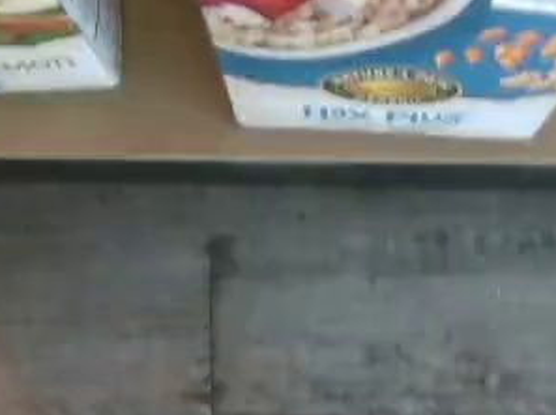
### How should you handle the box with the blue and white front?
Grip its sides gently, without crushing it.

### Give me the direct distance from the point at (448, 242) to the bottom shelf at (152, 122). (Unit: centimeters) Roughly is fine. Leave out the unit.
16

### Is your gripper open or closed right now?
I can't tell, because my gripper's jaws aren't clearly visible in this view.

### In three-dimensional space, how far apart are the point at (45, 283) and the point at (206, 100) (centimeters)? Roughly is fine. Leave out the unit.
14

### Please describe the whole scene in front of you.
Two food boxes stand on a tan shelf at the top of the view, one only partly visible at the left and one with a blue and white front showing a bowl of food at the right. Below the shelf edge is a grey, worn-looking surface with dark marks and a seam running down it. The image is rather blurry.

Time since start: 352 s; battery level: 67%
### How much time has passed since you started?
352 seconds have passed since I started.

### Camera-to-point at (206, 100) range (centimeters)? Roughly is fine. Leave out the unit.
49

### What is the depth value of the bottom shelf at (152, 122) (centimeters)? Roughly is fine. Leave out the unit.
49

